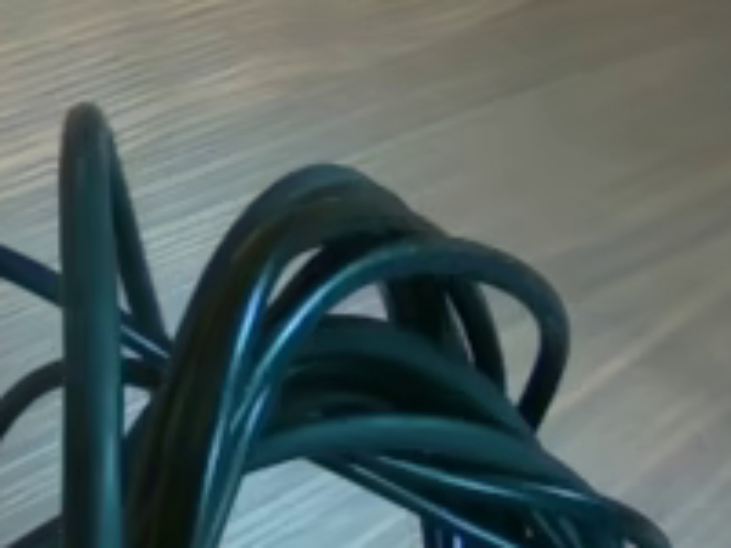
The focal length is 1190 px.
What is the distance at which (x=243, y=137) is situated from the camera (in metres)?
0.335

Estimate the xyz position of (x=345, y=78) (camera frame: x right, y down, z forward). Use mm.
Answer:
(-8, -59, 369)

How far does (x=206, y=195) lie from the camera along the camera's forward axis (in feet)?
1.048

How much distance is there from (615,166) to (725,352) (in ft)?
0.250

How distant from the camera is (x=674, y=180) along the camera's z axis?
18.29 inches

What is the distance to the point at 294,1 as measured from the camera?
0.365 m

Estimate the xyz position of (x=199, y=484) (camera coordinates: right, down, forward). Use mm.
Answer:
(-13, 17, 93)

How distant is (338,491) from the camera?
0.318 meters

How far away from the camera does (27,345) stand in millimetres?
270

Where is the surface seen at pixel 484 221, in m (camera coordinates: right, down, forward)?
(0.035, -0.017, 0.390)

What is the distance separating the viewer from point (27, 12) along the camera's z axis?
0.982 feet

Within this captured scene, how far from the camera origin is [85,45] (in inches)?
12.16

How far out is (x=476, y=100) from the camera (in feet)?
1.333
